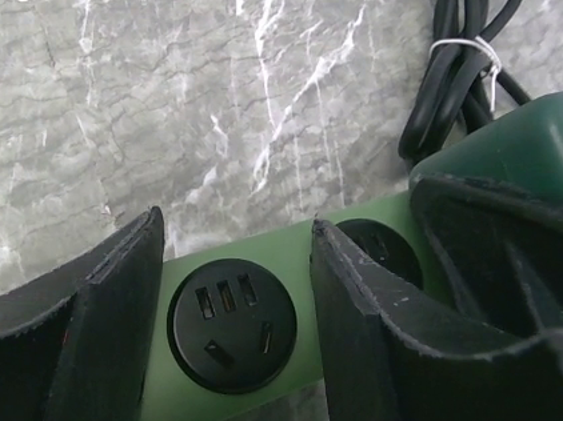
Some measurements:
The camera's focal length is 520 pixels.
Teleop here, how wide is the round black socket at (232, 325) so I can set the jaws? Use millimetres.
35
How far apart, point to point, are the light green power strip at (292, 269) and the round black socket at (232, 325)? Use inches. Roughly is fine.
1
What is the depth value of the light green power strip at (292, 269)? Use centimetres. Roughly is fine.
16
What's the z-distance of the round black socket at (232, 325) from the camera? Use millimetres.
140
